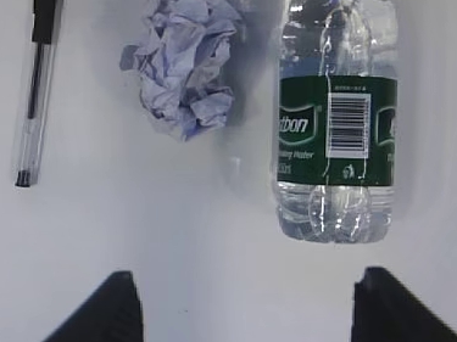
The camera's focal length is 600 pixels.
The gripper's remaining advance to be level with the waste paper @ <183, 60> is 18.4 centimeters.
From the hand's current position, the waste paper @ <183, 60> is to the left.
